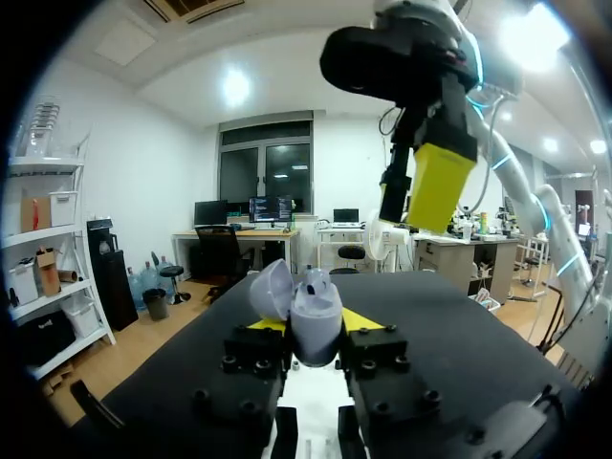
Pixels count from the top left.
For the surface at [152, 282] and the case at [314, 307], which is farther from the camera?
The surface at [152, 282].

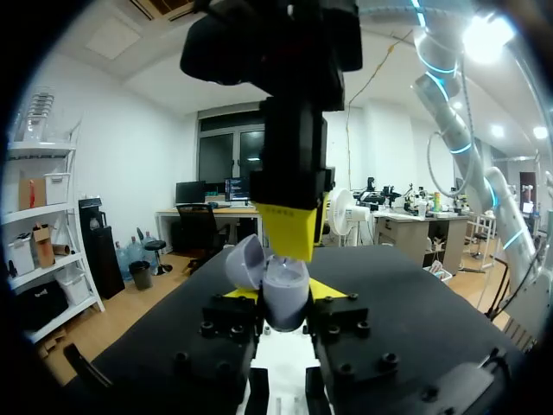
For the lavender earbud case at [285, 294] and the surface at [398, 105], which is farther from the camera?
The surface at [398, 105].

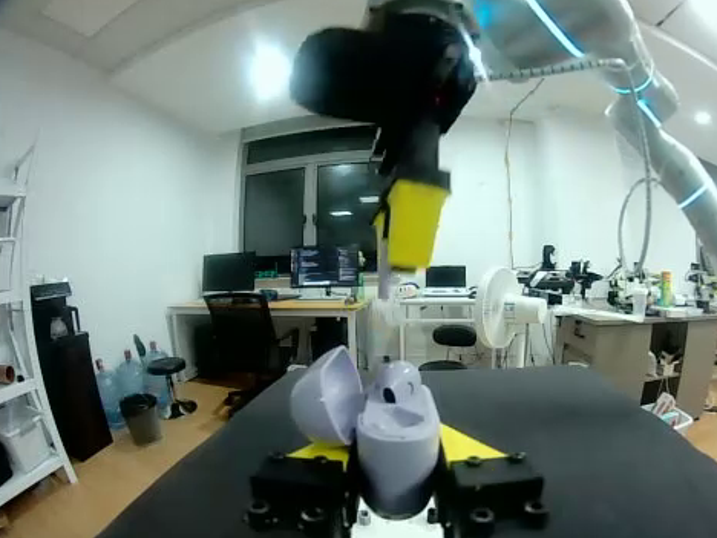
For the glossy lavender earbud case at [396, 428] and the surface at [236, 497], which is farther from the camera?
The surface at [236, 497].

